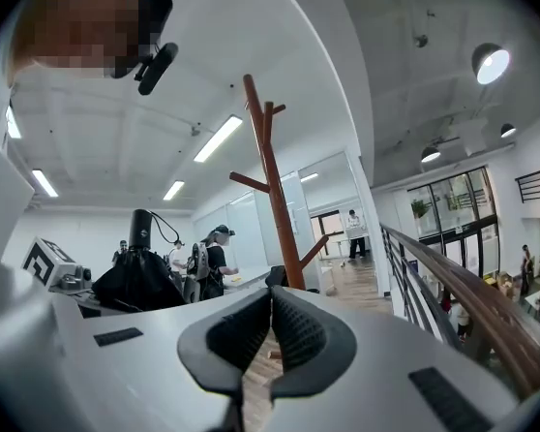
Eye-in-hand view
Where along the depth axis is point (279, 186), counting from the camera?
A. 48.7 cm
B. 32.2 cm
B

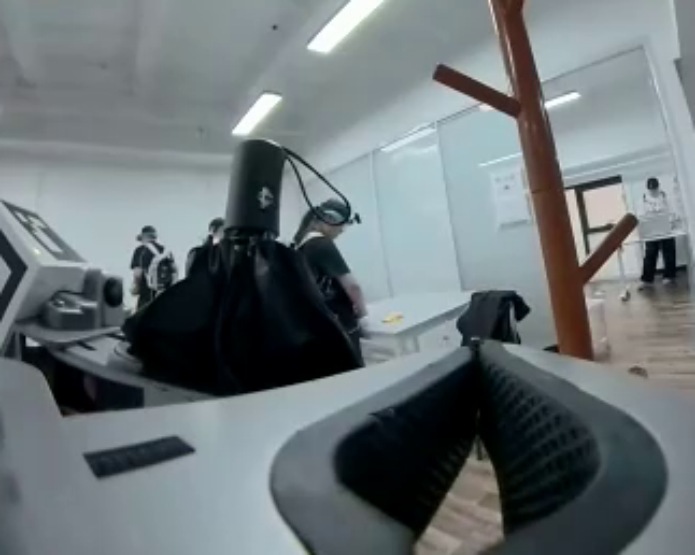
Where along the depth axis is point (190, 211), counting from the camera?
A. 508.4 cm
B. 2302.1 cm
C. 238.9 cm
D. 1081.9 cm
A

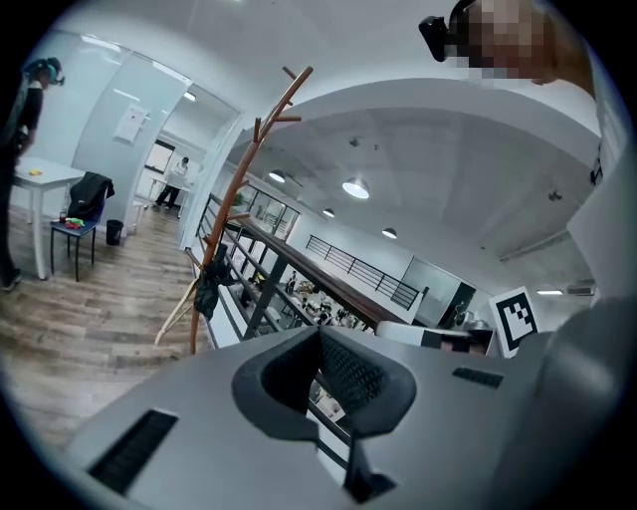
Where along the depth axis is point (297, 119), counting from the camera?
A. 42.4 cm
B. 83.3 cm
A

